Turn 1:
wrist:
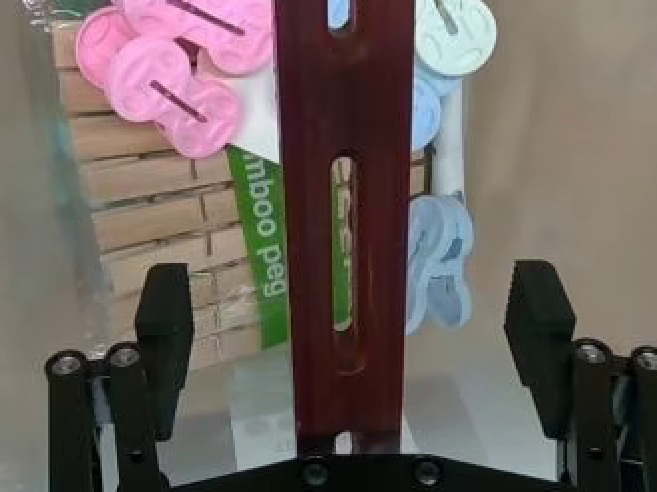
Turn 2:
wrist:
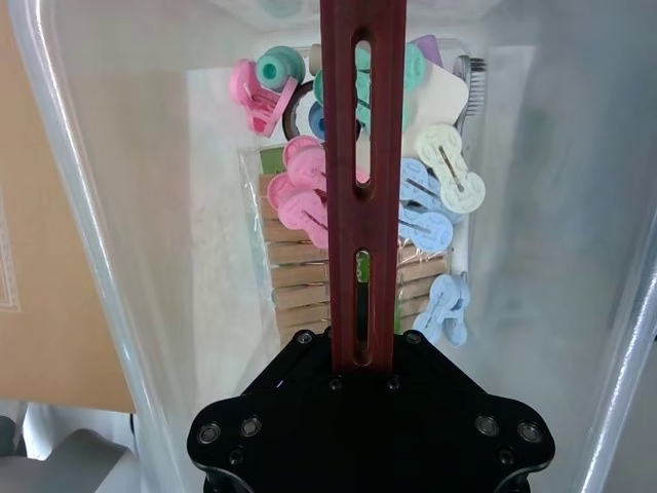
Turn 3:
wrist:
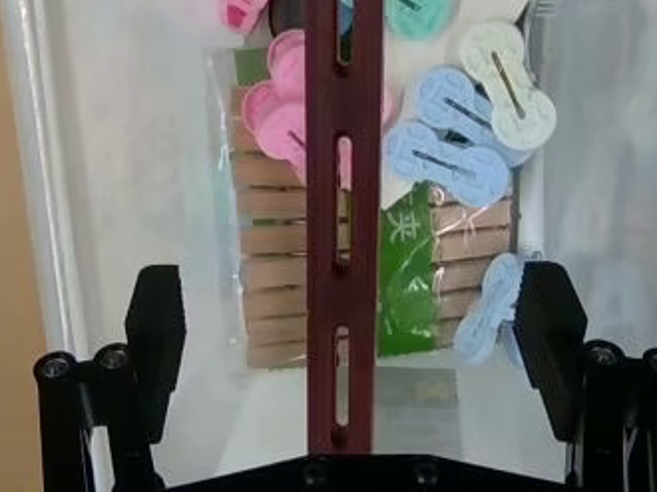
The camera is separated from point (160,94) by 330 mm.
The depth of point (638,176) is 342 mm.
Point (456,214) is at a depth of 348 mm.
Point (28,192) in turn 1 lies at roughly 269 mm from the camera.
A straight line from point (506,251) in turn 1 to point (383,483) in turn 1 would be 214 mm long.
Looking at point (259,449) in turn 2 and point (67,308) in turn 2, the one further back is point (67,308) in turn 2.
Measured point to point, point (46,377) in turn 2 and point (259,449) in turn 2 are 533 mm apart.
